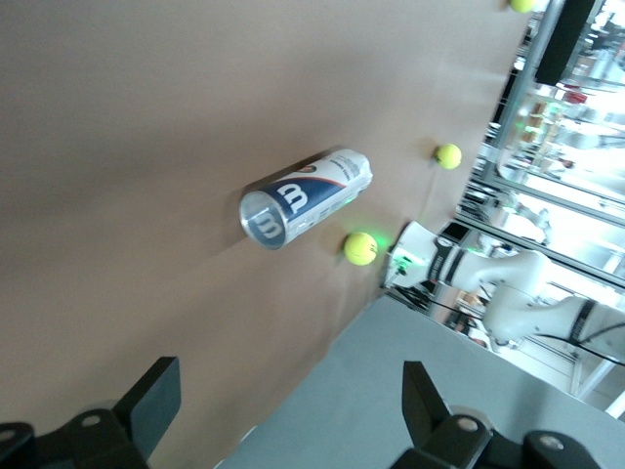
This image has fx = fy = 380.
How much farther into the scene does pixel (543,258) lie than the can at (304,199)? Roughly is fine. Spell it out.

Five hundred thirty-five millimetres

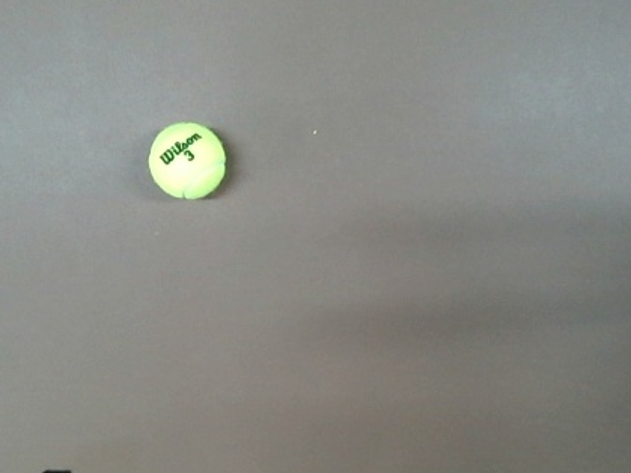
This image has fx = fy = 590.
How much farther into the scene does pixel (488,291) lie than the ball at (190,163)? Roughly is fine. Spell it out.

Ninety-eight millimetres

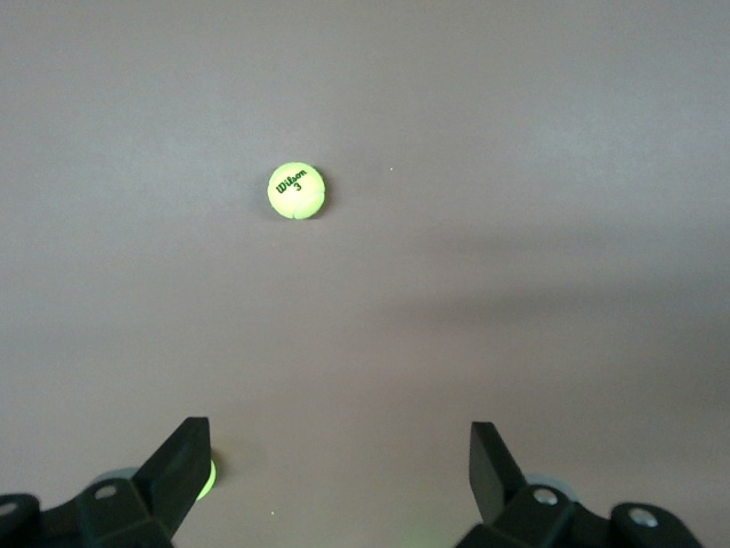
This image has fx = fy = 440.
How much farther into the scene does pixel (633,443) lie than the ball at (298,190)? Roughly is fine. Spell it out.

One hundred thirty-five millimetres

